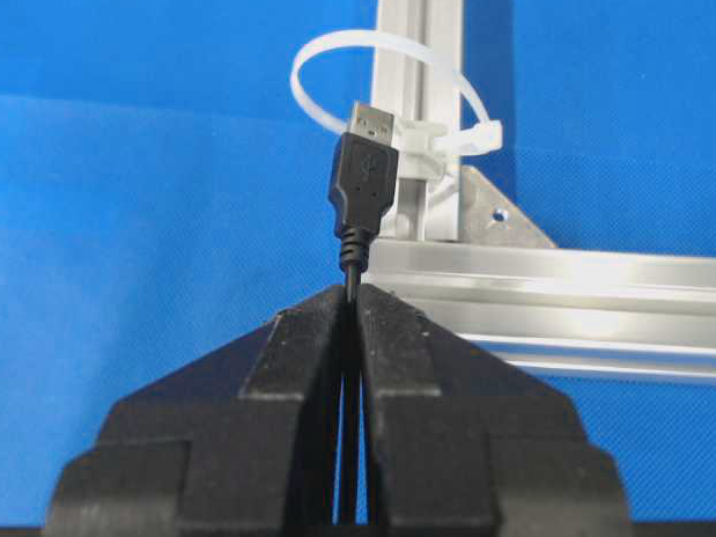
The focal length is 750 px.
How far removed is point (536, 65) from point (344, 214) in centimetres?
15.6

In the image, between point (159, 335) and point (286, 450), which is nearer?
point (286, 450)

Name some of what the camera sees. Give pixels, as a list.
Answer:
- thin black wire (352, 269)

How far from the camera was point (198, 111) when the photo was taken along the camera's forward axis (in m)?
0.28

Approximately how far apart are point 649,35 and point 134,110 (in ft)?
0.66

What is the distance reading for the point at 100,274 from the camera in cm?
24.8

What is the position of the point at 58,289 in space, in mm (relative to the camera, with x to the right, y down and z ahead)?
(-98, 7, 245)

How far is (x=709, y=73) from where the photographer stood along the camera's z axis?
0.29 meters

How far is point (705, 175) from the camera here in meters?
0.27

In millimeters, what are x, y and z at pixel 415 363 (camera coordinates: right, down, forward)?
(7, 12, 97)

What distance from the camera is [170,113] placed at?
27.8 cm

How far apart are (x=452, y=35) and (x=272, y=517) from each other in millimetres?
224

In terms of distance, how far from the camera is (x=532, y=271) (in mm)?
219

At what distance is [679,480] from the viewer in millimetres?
217

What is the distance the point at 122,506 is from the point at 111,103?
241mm

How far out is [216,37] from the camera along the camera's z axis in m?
0.29

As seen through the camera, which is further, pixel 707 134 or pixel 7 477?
pixel 707 134
